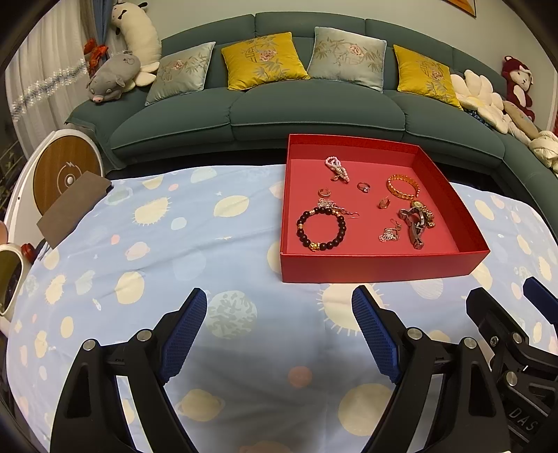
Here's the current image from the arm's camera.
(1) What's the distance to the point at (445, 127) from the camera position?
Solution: About 25.1 in.
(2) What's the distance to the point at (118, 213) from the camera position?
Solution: About 11.8 in.
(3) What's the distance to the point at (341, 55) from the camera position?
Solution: About 31.6 in.
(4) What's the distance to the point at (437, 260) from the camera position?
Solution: About 6.6 in.
